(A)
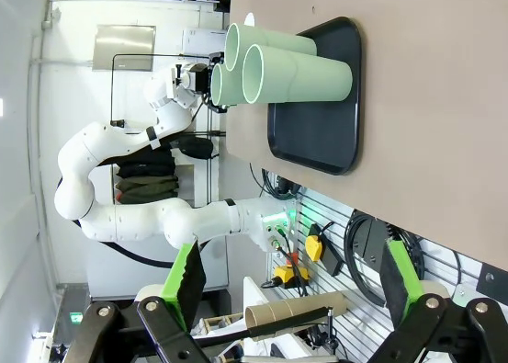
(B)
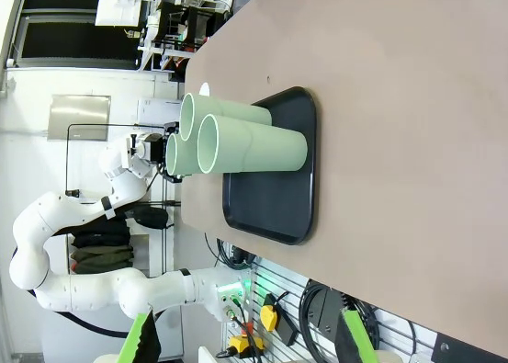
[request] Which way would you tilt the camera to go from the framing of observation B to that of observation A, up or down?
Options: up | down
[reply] down
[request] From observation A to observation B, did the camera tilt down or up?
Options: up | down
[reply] up
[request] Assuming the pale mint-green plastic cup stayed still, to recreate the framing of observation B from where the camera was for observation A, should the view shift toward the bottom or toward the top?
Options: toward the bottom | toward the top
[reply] toward the top
